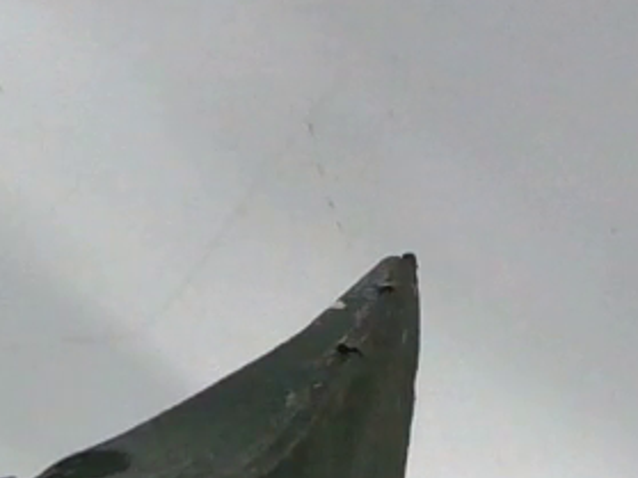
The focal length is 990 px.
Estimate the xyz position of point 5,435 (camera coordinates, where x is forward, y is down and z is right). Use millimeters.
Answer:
(463, 81, -127)

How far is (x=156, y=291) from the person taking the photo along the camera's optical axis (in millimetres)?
452

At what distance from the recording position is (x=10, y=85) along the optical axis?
0.44 meters

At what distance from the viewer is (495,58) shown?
0.43m

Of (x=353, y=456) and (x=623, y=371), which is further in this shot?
(x=623, y=371)

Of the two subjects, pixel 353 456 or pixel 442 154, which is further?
pixel 442 154

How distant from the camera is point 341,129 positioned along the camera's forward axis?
1.443 feet

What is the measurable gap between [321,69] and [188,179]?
73 millimetres

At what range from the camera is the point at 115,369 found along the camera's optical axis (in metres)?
0.46

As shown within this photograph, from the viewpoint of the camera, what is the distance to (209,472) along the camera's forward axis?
0.08m

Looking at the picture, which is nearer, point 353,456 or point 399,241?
point 353,456

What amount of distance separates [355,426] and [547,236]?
0.36 m

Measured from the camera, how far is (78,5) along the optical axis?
0.43 metres

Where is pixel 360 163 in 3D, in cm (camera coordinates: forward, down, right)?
(44.2, -3.3, 1.9)

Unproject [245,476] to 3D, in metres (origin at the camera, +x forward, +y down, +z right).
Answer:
(0.075, 0.017, -0.005)

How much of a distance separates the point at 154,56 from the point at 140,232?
2.95 inches

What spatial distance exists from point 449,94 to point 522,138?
0.04 meters

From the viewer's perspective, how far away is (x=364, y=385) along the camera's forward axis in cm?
11.0

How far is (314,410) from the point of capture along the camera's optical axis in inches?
3.62

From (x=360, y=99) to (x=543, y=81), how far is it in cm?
8.3

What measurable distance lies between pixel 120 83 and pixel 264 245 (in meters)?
0.09
